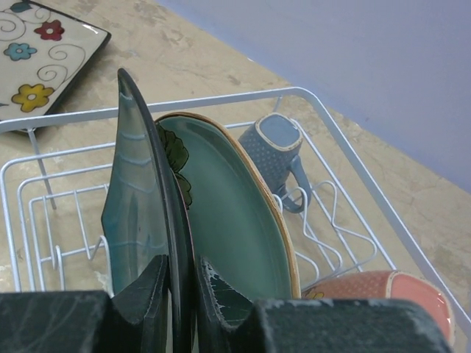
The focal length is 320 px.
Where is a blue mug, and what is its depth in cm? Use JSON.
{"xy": [270, 140], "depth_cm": 28.6}
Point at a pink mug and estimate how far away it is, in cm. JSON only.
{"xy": [372, 284], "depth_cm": 22.4}
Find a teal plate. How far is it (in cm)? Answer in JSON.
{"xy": [240, 234], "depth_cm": 15.1}
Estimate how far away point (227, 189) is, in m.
0.157
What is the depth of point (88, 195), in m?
0.342
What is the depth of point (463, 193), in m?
0.472
